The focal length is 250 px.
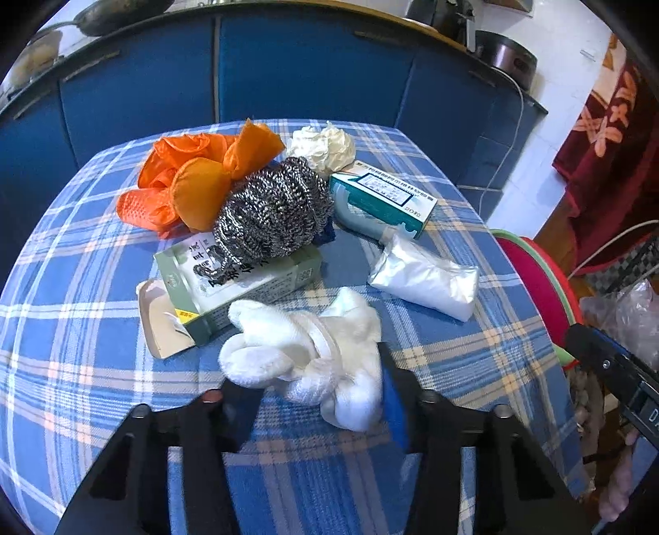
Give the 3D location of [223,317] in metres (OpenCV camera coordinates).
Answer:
(-0.050, 0.018, 0.121)

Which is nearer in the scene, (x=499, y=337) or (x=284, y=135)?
(x=499, y=337)

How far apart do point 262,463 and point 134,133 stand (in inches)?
24.75

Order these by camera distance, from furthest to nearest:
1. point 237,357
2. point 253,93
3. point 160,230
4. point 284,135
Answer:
point 253,93
point 284,135
point 160,230
point 237,357

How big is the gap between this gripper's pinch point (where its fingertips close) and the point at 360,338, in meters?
0.03

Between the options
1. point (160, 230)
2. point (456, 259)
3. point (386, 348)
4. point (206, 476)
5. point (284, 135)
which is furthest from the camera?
point (284, 135)

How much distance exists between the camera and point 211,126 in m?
0.31

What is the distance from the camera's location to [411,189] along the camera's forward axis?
209mm

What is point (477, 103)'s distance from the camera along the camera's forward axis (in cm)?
56.4

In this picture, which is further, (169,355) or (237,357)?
(169,355)

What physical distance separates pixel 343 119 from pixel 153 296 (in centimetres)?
60.4

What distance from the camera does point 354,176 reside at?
0.683 feet

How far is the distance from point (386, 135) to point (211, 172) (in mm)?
339

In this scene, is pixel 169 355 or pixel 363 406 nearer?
pixel 363 406

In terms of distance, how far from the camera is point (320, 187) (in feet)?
0.36

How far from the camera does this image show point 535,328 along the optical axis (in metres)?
0.16

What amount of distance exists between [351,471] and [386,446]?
0.02 m

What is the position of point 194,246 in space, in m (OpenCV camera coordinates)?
(-0.073, -0.020, 0.130)

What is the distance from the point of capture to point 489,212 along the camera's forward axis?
108.3 centimetres

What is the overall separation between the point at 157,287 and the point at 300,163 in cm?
10.5

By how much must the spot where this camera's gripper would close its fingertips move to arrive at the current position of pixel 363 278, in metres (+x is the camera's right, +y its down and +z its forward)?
(0.027, -0.036, 0.036)

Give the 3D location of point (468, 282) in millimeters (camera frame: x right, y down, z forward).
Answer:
(92, 1, 143)

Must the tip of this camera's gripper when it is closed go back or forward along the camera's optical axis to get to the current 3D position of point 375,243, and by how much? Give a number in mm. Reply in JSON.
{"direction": "forward", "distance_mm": 57}

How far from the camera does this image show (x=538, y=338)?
0.503 feet

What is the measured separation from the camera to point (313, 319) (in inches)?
3.99

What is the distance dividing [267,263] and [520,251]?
446 millimetres

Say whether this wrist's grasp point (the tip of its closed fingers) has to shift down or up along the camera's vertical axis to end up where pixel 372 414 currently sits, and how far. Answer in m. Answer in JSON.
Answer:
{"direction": "down", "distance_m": 0.020}
